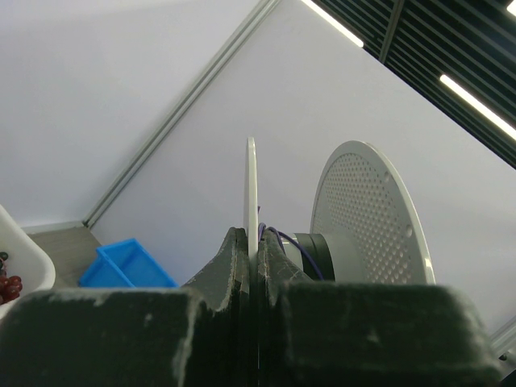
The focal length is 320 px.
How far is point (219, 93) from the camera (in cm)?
92.6
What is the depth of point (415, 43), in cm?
296.9
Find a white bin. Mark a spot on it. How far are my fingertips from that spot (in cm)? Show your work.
Where the fingertips would meet: at (251, 234), depth ≈ 14.9 cm
White bin: at (27, 262), depth ≈ 58.2 cm
Ahead = object depth - fingertip depth = 58.2 - 14.9 = 43.3 cm
Right of the fingertips ≈ -42.6 cm
Down from the fingertips ≈ 10.7 cm
Distance = √(ahead² + right² + down²) = √(43.3² + (-42.6)² + 10.7²) = 61.7 cm
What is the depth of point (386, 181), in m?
0.157
